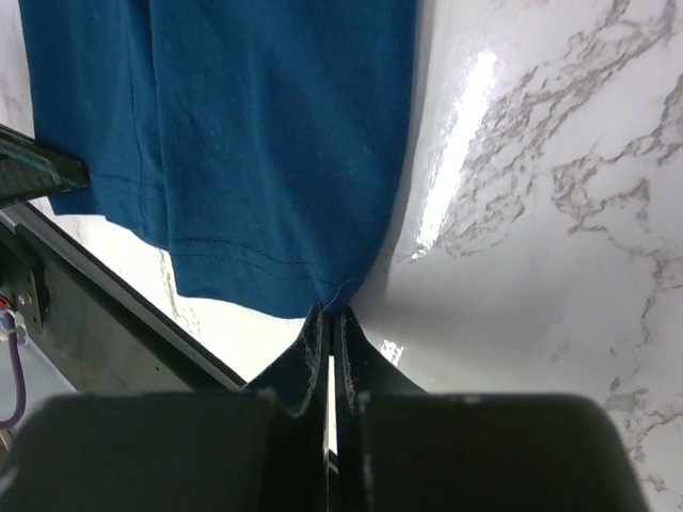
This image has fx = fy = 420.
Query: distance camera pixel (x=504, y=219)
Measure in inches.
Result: 4.3
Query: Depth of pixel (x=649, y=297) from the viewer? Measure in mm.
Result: 95
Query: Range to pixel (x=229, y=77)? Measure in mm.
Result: 147
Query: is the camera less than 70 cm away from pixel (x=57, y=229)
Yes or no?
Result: yes
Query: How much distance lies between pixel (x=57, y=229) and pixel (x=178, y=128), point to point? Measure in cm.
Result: 19.7
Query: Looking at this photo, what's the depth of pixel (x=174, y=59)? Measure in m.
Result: 0.154
